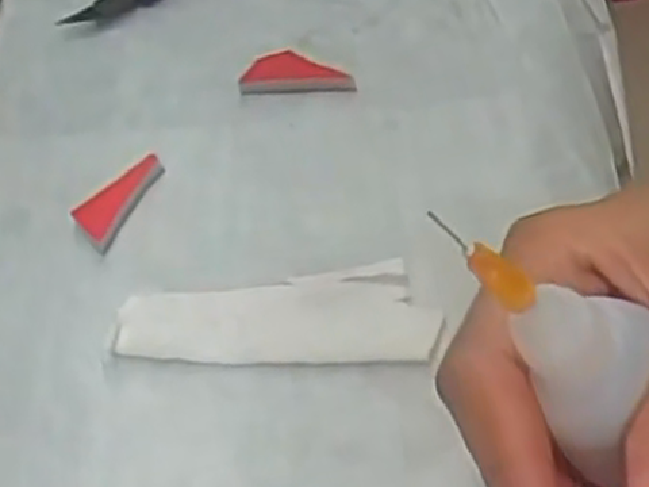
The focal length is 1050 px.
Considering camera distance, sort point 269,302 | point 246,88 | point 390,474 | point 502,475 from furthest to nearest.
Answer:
point 246,88 → point 269,302 → point 390,474 → point 502,475

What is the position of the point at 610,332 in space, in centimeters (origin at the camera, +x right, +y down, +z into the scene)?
(5.0, 1.6, 18.3)

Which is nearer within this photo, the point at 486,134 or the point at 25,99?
the point at 486,134

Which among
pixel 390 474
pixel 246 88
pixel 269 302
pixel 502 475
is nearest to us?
pixel 502 475

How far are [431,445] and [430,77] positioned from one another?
0.133m

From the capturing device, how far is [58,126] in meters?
0.360

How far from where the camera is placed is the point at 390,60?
13.99 inches

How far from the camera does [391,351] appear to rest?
29.0 centimetres

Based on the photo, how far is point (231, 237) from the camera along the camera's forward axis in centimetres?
32.3

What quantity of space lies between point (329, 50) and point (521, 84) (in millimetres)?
67

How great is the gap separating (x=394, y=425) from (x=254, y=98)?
0.130 m

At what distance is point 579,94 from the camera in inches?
13.54

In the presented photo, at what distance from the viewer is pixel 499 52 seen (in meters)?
0.350

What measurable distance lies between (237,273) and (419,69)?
97 mm

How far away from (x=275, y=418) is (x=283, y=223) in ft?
0.211

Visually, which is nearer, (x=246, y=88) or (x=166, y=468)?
(x=166, y=468)

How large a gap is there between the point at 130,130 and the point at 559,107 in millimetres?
143

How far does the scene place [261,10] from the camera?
37.7cm

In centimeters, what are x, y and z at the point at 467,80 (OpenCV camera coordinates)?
(4.8, -5.5, 34.7)

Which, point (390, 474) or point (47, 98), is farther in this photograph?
point (47, 98)

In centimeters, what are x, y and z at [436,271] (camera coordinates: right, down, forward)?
(3.2, 0.8, 30.3)

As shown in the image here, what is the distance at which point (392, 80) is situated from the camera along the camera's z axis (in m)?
0.349

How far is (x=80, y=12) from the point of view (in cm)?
38.3
